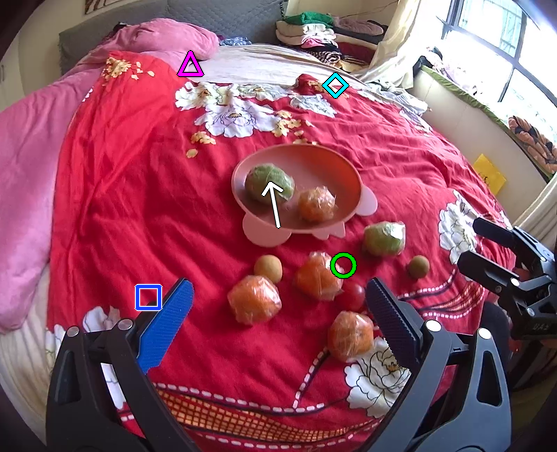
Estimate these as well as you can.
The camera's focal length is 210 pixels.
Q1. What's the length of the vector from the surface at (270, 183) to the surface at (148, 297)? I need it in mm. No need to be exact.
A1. Approx. 156 millimetres.

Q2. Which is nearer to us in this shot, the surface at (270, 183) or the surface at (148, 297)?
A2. The surface at (148, 297).

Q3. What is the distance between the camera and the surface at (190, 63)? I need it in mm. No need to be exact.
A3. Approx. 716 millimetres.

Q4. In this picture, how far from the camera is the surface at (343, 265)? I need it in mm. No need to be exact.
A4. Approx. 206 millimetres.

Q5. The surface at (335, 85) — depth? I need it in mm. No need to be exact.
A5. Approx. 642 millimetres.

